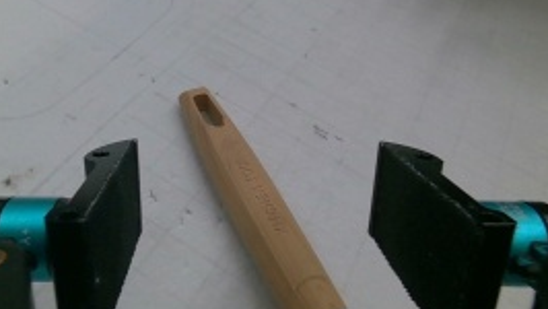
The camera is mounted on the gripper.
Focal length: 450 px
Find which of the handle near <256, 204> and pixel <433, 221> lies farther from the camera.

the handle near <256, 204>

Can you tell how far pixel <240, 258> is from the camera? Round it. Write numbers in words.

eighteen centimetres

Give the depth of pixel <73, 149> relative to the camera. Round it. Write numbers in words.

nineteen centimetres

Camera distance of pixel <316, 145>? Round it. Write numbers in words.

twenty-three centimetres

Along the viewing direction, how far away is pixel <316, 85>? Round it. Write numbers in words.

twenty-five centimetres

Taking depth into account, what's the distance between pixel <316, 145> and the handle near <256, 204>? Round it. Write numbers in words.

six centimetres

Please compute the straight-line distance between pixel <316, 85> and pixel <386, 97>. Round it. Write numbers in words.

four centimetres

